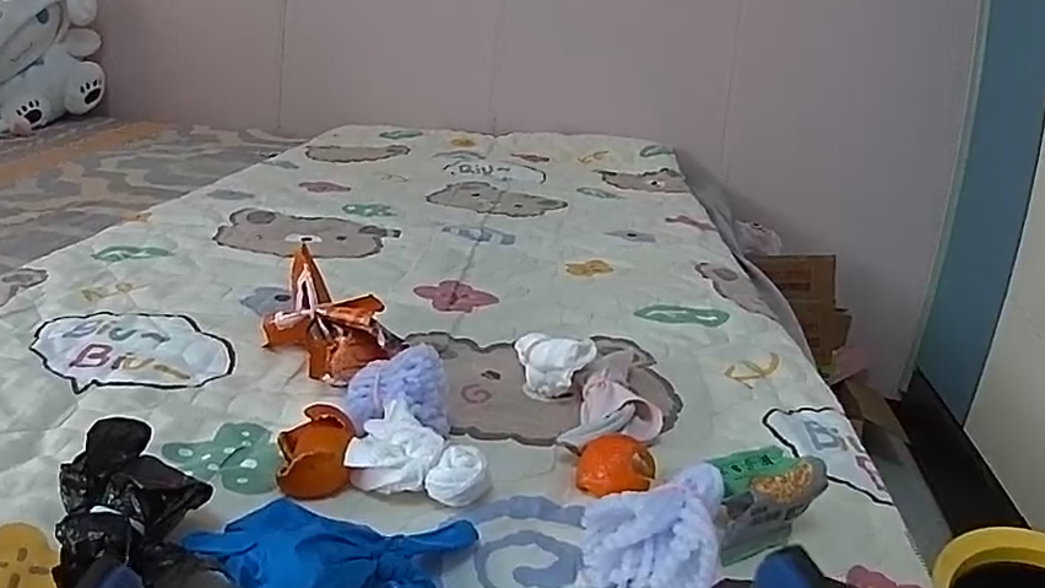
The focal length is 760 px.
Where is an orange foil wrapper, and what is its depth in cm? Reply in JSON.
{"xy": [324, 322], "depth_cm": 57.2}
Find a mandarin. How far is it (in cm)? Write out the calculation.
Location: (616, 463)
Endpoints: (575, 471), (654, 459)
Apparent size = √((654 - 575)² + (471 - 459)²) = 80 px
True size ≈ 5.0 cm
Distance from the camera = focal length × true size / apparent size = 760 × 5.0 / 80 = 47.5 cm
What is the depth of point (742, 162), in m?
1.727
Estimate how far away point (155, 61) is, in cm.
200.9
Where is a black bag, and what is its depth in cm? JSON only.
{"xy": [120, 497], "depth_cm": 34.7}
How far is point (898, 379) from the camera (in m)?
1.811
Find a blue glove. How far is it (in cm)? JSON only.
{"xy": [330, 554], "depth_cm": 31.4}
